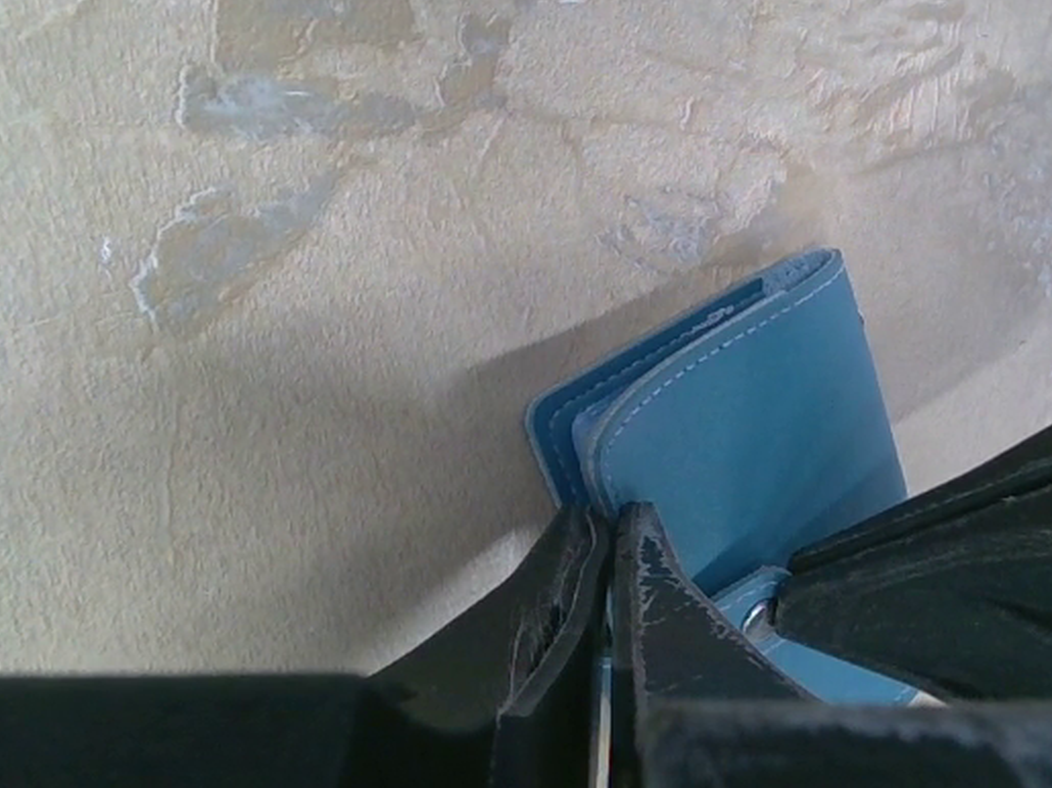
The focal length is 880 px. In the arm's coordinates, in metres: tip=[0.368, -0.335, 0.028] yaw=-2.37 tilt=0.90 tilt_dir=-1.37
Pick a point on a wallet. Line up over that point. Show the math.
Wallet: at (720, 427)
Spot straight below the gripper: (564, 503)
Offset right in the image ~ 0.022 m
Offset up in the image ~ 0.014 m
Image right, in the arm's axes = (cos(yaw), sin(yaw)) = (cos(-2.37), sin(-2.37)) = (-0.717, -0.697)
Image up, in the arm's axes = (-sin(yaw), cos(yaw)) = (0.697, -0.717)
Move = offset right * image right + offset up * image up = 0.022 * (-0.717, -0.697) + 0.014 * (0.697, -0.717) = (-0.006, -0.025) m
Goal = tip + move = (0.368, -0.335) + (-0.006, -0.025) = (0.362, -0.360) m
Length of the move = sqrt((-0.006)**2 + (-0.025)**2) = 0.026 m
Lined up already (within 0.02 m)? 0.026 >= 0.02, so no
